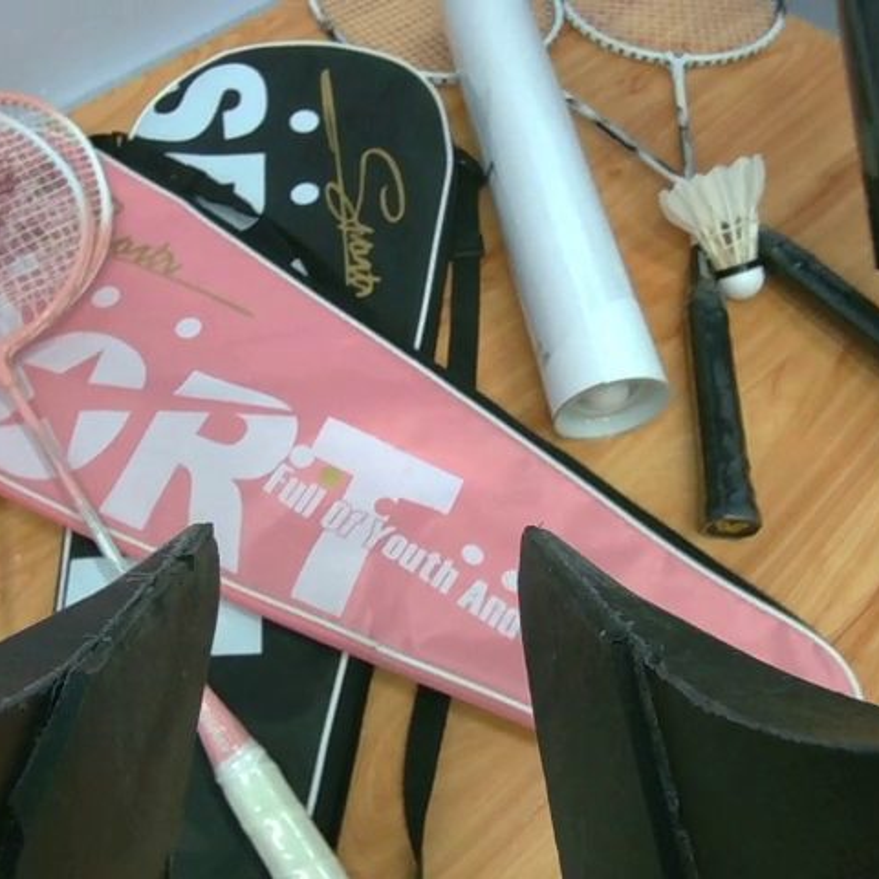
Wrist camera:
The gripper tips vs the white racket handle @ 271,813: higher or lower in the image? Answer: The gripper tips are higher in the image.
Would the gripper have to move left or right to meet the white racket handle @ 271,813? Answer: Pretty sure it's left.
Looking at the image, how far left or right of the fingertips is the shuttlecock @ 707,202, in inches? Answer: Roughly 8.3 inches to the right.
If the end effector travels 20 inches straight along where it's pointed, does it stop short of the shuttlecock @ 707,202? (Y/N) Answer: N
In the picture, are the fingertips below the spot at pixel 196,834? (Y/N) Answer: N.
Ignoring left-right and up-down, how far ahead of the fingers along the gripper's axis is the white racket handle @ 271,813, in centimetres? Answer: 1.0 centimetres ahead.
